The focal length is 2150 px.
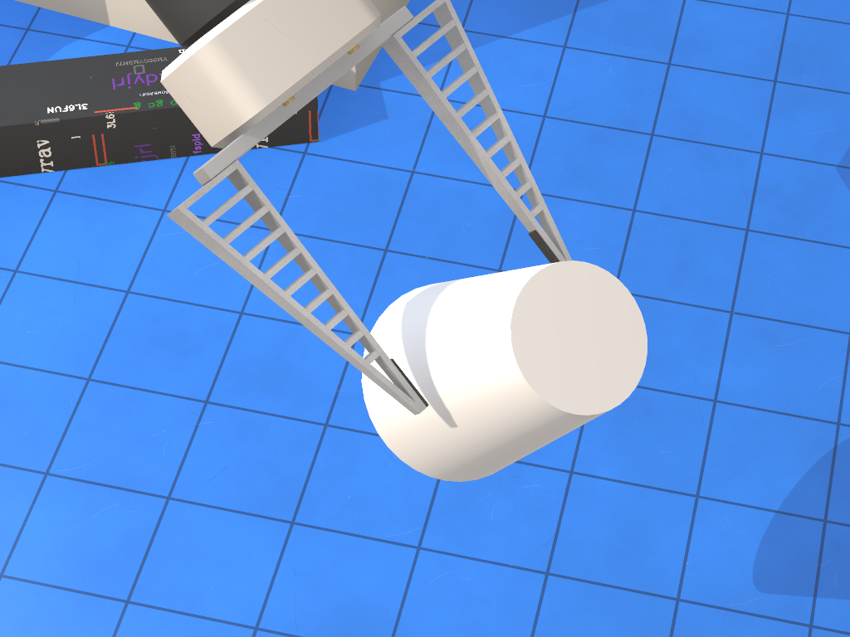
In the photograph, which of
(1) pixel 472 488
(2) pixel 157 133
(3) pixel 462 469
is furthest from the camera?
(2) pixel 157 133

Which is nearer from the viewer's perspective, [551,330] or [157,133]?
[551,330]

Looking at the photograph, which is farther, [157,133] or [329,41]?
[157,133]

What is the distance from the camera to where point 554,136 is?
3.810ft

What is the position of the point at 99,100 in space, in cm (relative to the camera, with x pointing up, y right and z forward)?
(11.3, -17.0, 112.0)

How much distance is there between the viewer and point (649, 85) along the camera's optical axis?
1190 mm

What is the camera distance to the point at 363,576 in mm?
966

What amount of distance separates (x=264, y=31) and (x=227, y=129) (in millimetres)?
38

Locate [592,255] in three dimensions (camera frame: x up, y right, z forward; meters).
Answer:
(0.033, 0.086, 1.102)

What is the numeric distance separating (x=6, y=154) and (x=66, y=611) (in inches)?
11.06

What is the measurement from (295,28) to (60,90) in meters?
0.388

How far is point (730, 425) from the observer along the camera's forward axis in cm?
102.8

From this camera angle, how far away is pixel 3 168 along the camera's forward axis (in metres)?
1.129

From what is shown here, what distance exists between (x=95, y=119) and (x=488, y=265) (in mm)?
218

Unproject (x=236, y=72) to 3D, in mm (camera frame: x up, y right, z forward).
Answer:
(86, -66, 752)

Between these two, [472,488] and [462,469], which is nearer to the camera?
[462,469]

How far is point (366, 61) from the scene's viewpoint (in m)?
1.187

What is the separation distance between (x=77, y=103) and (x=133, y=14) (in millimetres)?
105

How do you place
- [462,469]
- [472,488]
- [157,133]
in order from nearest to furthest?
[462,469], [472,488], [157,133]

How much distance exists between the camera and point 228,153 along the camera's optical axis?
766 millimetres

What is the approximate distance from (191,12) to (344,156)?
389 millimetres

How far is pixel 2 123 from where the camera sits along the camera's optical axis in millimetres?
1107

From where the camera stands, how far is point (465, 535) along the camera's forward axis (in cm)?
98.2
